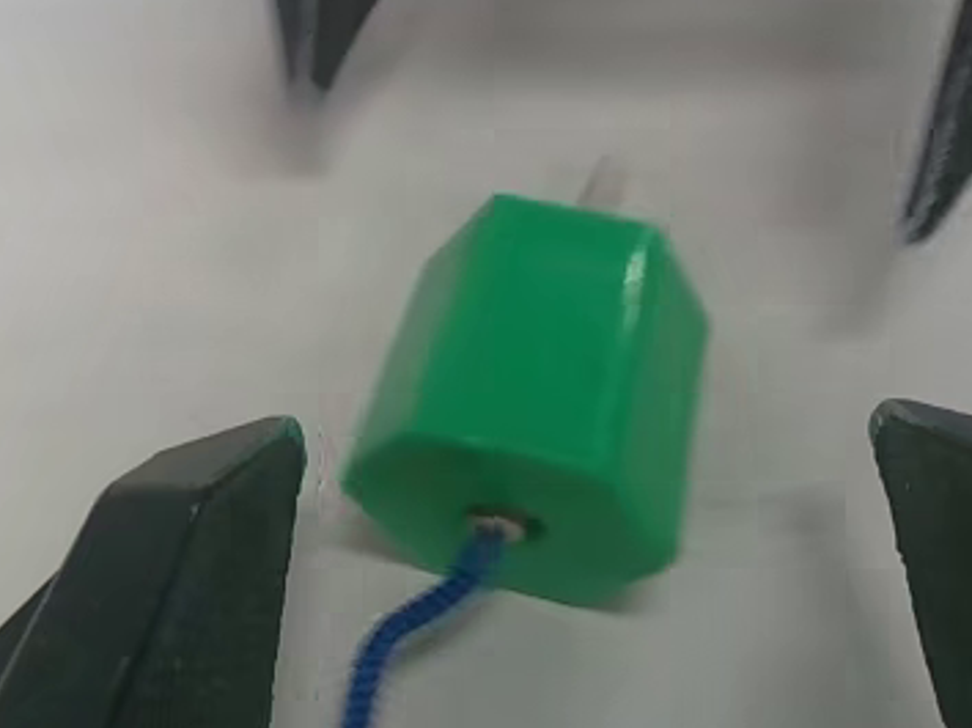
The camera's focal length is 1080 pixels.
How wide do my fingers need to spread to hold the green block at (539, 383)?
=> 1.2 inches
